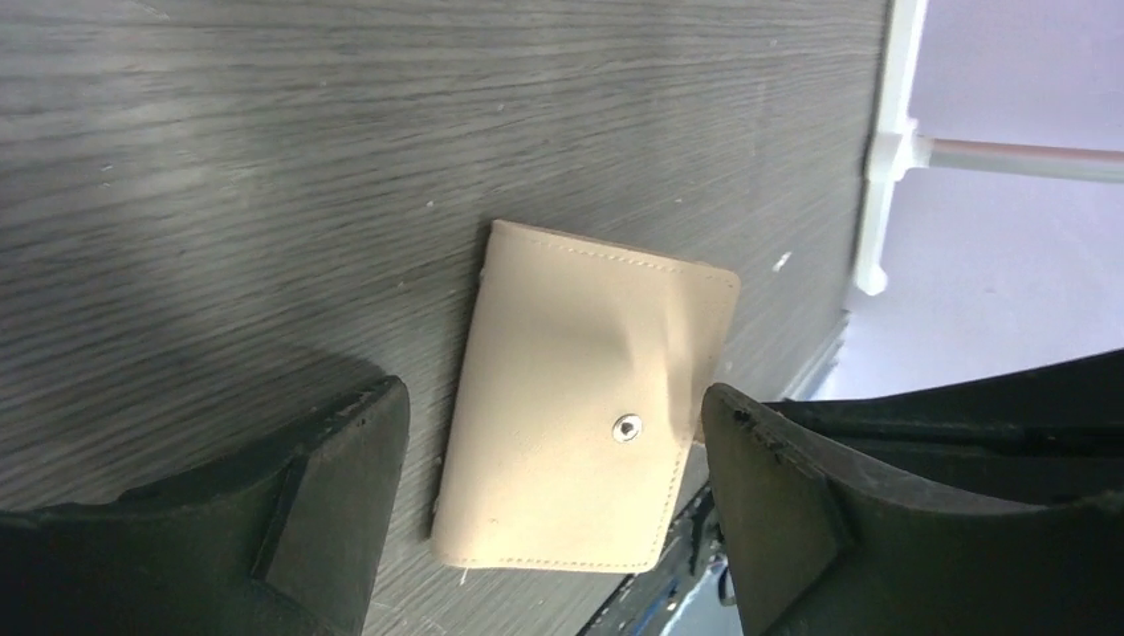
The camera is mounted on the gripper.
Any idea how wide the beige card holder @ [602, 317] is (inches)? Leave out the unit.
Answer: 2.9
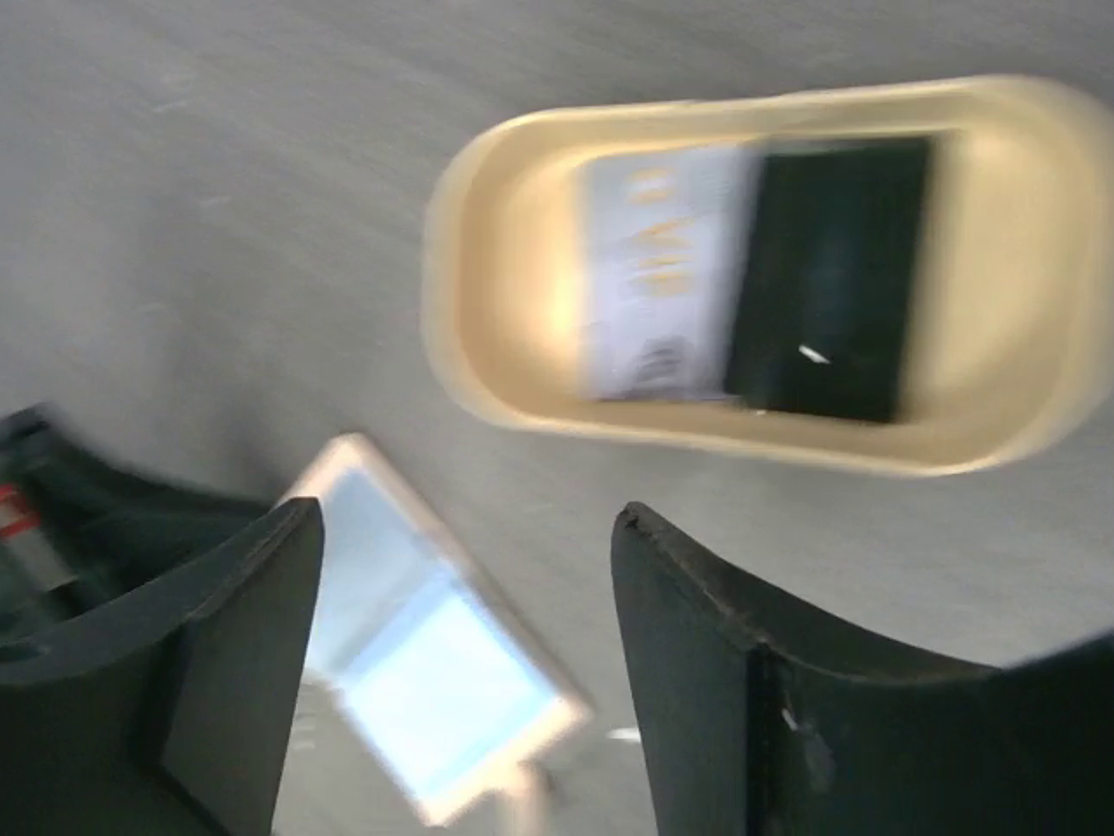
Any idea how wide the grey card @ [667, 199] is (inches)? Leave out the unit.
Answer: 2.1
